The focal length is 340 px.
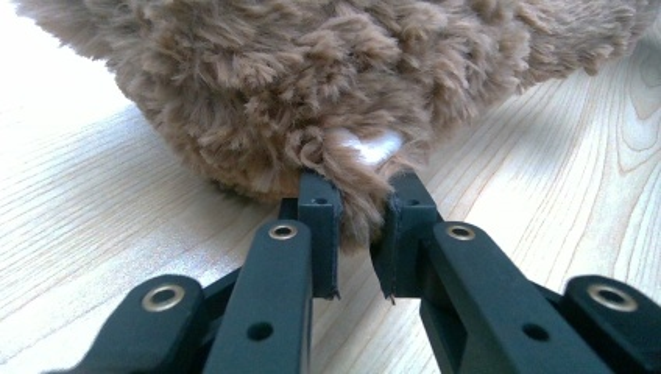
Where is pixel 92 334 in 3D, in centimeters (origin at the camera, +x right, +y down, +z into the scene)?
(-7.2, 4.5, 10.2)

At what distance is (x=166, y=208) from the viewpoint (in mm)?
130

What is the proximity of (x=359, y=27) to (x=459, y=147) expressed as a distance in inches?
4.53

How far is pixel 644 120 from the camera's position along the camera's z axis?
0.233 metres

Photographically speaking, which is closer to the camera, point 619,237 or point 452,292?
point 452,292

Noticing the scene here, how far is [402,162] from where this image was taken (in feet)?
0.312

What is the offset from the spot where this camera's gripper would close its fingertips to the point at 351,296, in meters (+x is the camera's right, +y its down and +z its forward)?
(-0.002, 0.038, 0.012)

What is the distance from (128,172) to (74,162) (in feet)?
0.069

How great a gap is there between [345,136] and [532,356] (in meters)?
0.063

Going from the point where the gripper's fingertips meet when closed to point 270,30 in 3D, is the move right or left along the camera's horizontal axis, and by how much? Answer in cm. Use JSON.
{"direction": "left", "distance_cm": 2.5}

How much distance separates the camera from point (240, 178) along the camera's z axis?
0.346ft

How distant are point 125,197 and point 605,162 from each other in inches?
9.88

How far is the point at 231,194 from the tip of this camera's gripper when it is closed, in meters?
0.056

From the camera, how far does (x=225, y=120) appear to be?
0.094 m

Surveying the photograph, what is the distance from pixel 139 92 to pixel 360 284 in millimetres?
96

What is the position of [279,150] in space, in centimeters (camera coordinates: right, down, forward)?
(-1.4, -1.0, 9.6)

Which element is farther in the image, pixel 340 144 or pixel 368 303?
pixel 368 303

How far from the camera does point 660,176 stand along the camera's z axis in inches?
7.85

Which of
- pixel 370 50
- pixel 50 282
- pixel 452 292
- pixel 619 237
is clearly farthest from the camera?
pixel 619 237

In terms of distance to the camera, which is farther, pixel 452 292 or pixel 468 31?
pixel 468 31

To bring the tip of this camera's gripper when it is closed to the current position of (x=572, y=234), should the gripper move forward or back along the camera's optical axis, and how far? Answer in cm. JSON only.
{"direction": "forward", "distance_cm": 4.9}

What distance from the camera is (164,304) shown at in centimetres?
5.9

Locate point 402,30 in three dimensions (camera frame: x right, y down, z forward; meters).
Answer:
(0.019, -0.041, 0.088)

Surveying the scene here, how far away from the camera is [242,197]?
13.6cm

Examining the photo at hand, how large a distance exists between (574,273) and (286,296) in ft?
0.484

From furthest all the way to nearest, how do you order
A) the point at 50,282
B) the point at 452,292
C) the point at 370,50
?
1. the point at 50,282
2. the point at 370,50
3. the point at 452,292

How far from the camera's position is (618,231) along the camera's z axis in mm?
167
